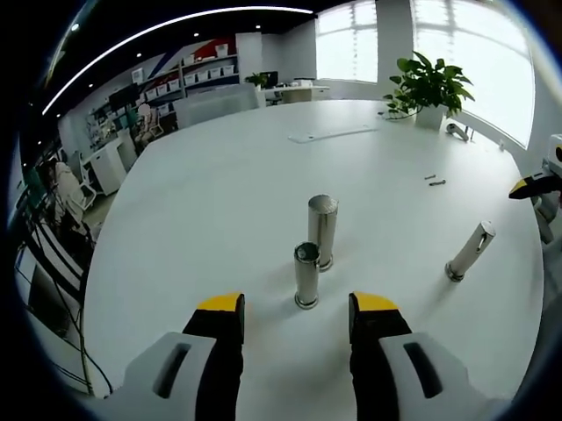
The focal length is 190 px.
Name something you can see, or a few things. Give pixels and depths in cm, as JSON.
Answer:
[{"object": "slim upright steel pin", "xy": [306, 276], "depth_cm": 10.0}]

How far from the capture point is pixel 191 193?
0.257 meters

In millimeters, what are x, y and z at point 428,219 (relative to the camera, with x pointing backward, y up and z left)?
(-189, -7, -170)

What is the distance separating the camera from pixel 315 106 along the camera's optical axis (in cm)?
77.3

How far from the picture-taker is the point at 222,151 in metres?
0.379

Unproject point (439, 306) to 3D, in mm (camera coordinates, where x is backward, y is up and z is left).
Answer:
(-109, -81, -128)

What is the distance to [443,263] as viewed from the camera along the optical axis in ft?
0.459

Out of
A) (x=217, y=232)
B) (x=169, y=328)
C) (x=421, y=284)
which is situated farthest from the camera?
(x=217, y=232)

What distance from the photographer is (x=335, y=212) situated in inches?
4.60

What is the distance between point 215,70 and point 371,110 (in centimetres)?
471.8

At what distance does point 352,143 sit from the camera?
0.373 meters

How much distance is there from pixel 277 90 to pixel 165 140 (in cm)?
270.9

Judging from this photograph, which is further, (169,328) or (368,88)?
(368,88)

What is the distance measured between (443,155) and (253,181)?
473 mm

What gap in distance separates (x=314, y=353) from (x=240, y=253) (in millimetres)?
113

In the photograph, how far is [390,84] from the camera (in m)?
2.001

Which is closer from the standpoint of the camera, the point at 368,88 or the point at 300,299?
the point at 300,299

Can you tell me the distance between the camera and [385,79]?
2004 mm
